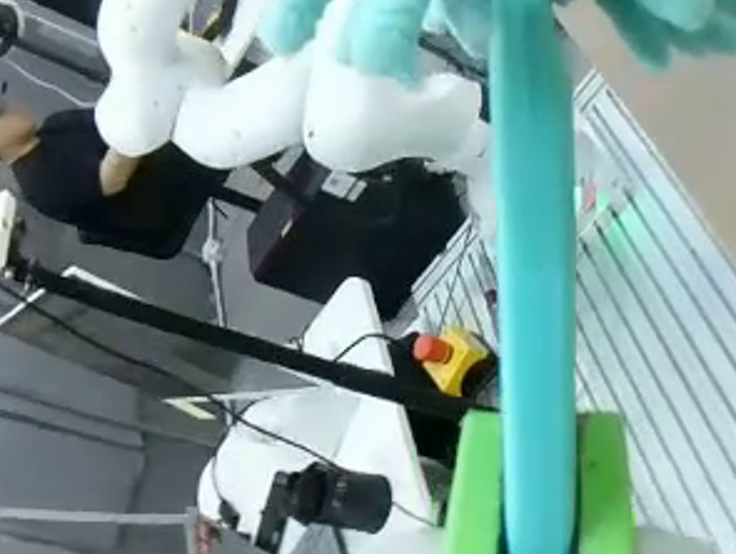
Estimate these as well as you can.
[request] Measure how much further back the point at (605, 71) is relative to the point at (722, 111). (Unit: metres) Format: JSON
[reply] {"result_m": 0.17}
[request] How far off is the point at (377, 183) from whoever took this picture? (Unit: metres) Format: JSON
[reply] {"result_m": 2.59}
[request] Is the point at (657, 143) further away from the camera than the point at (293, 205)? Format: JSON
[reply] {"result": false}
